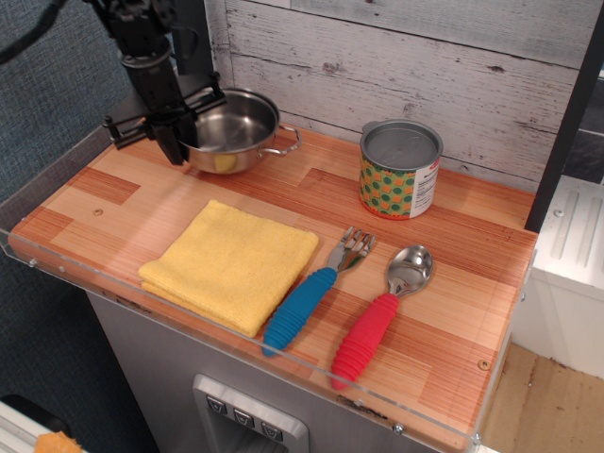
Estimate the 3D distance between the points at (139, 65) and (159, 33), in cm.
2.8
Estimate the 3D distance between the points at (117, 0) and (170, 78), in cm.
6.6
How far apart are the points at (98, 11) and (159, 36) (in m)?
0.046
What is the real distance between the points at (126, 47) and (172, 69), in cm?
3.8
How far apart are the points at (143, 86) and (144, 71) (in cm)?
1.3
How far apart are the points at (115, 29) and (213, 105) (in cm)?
10.9
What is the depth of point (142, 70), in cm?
42.5
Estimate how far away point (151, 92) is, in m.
0.448
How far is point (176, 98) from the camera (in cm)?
46.3
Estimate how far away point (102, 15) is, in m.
0.405
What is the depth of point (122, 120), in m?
0.455
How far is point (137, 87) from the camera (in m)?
0.465
